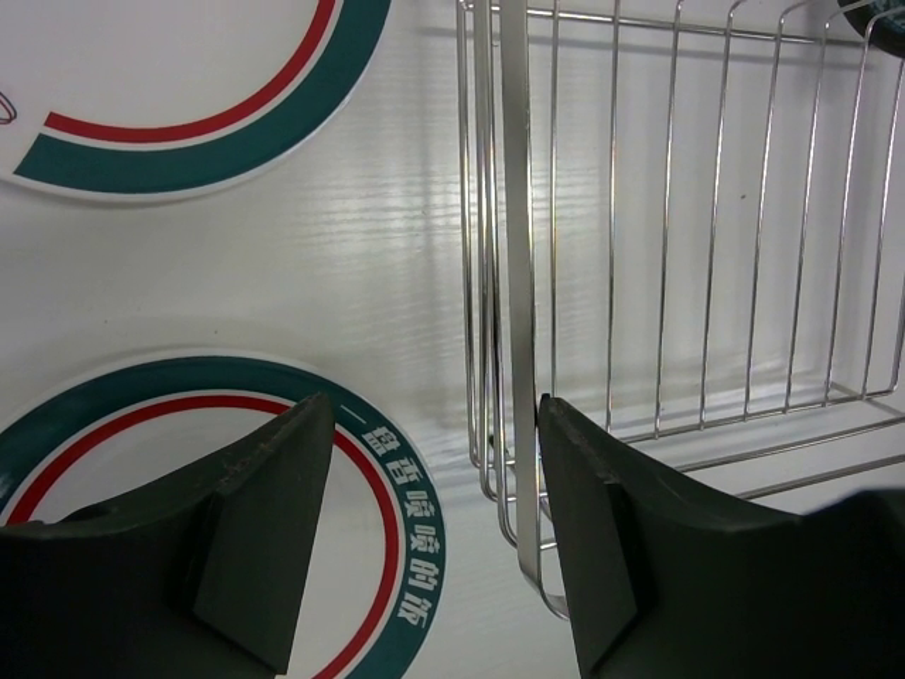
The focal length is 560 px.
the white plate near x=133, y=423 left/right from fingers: left: 5 in
